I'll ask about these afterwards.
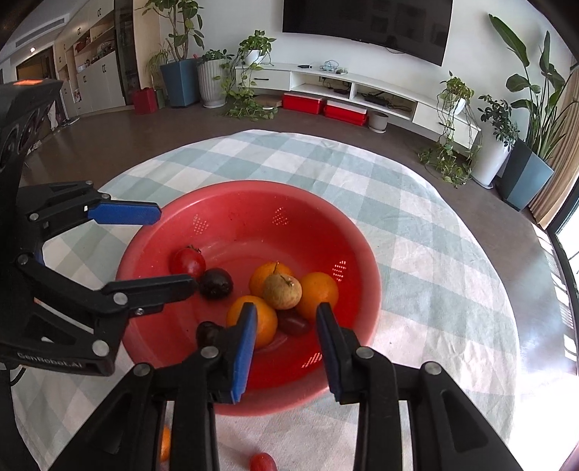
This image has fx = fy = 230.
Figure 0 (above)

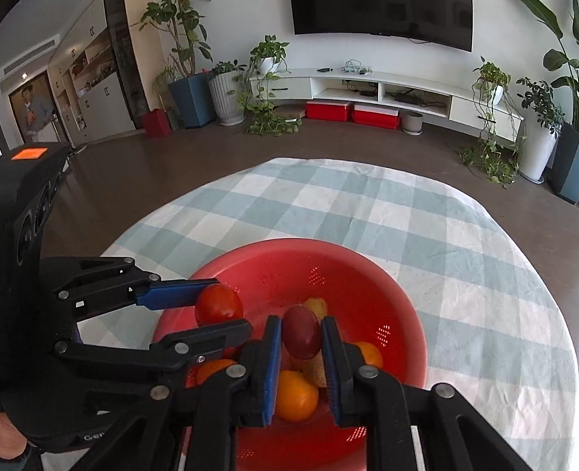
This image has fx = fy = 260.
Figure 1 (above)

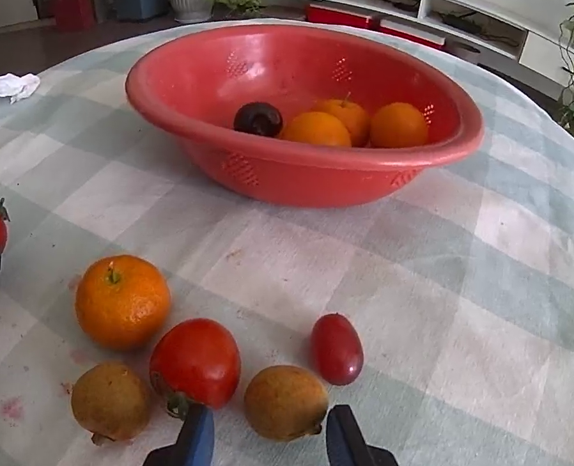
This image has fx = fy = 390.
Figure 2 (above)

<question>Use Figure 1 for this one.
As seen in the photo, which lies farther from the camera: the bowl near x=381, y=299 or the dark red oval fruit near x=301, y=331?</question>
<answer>The bowl.</answer>
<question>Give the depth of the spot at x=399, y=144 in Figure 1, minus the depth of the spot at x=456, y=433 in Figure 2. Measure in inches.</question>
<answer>54.8in.</answer>
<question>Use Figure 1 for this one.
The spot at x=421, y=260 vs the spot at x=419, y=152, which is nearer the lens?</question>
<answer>The spot at x=421, y=260.</answer>
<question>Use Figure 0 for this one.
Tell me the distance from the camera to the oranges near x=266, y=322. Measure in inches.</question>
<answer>6.0in.</answer>
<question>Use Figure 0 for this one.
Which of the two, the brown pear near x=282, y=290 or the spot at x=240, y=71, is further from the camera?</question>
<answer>The spot at x=240, y=71.</answer>
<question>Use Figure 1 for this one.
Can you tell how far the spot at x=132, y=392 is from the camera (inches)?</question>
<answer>2.9in.</answer>
